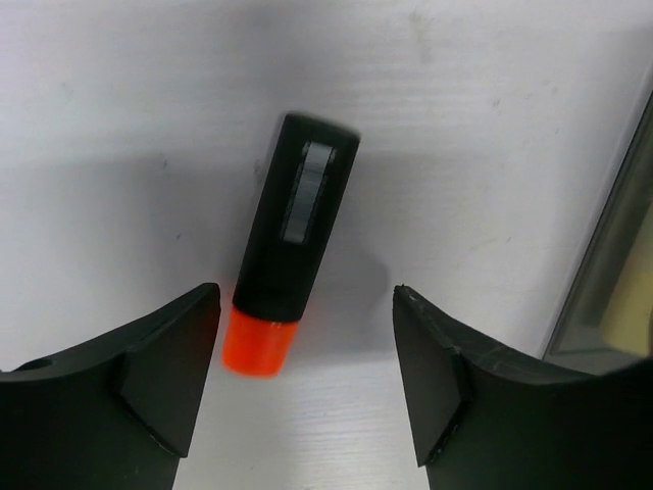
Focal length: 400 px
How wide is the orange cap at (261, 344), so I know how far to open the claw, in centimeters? Approx. 2.5 cm
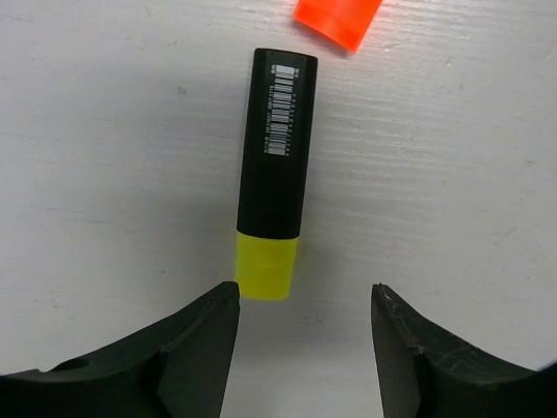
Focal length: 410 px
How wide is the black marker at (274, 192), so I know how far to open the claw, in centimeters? Approx. 2.6 cm
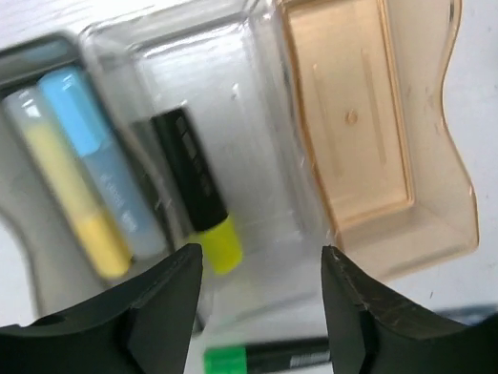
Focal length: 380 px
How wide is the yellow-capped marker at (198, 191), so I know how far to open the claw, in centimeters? Approx. 2.1 cm
